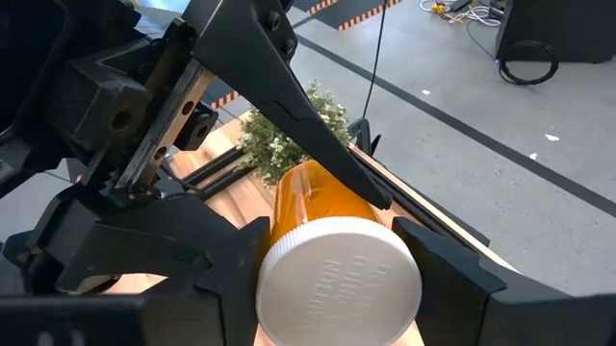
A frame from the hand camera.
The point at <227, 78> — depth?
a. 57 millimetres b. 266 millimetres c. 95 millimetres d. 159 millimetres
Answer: c. 95 millimetres
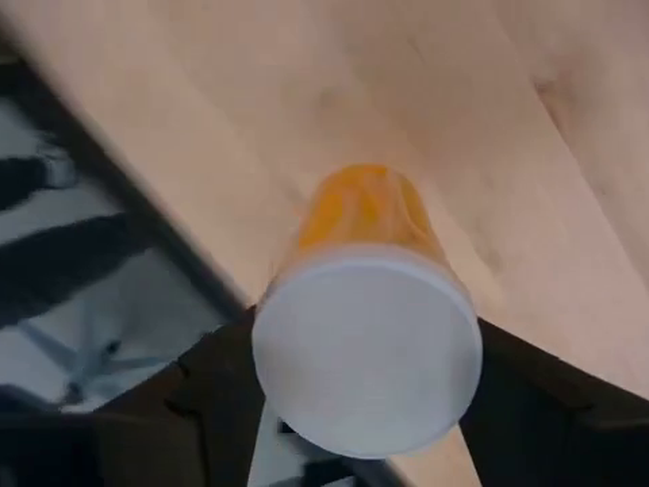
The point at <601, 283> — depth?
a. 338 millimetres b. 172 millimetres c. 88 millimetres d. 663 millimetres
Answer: b. 172 millimetres
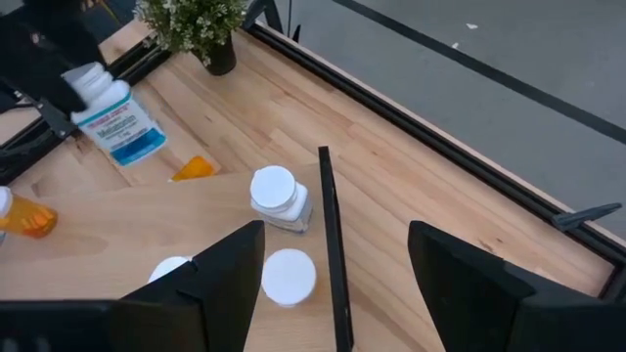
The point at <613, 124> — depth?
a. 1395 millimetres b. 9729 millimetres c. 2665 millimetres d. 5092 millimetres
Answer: a. 1395 millimetres
